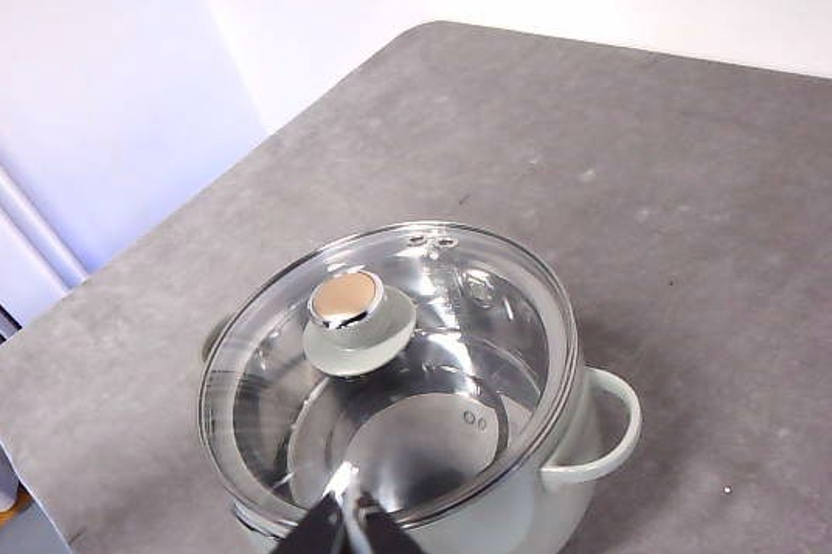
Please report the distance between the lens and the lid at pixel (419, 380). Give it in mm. 543 millimetres
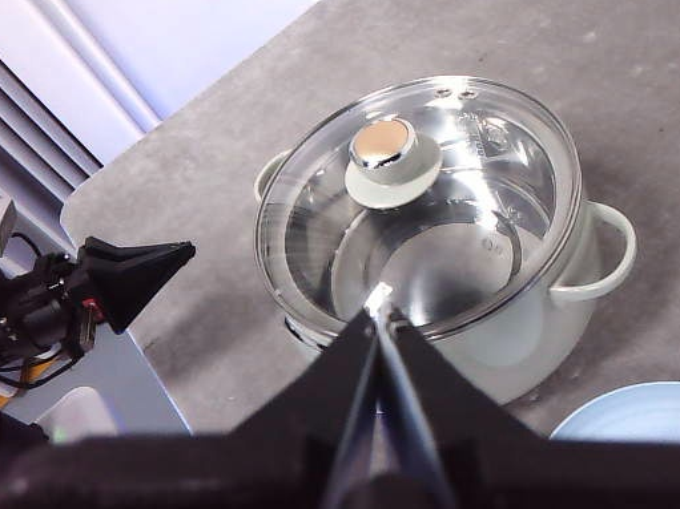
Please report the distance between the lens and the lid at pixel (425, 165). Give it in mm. 385 millimetres
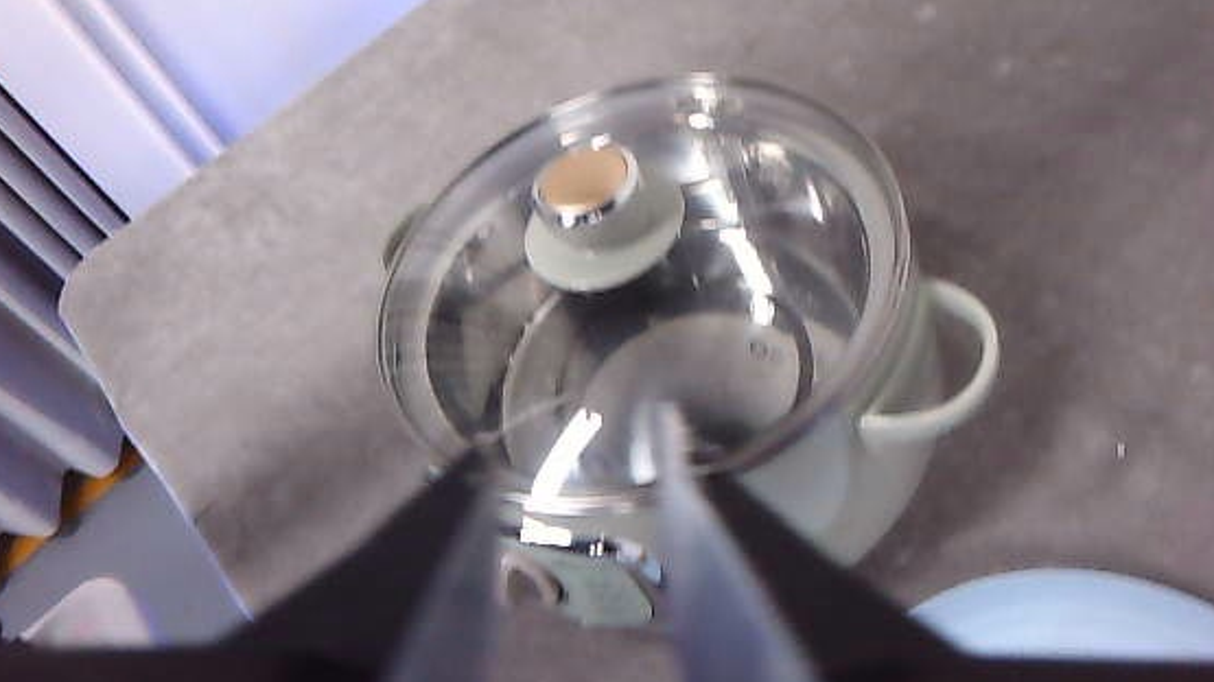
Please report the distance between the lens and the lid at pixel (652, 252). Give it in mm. 388 millimetres
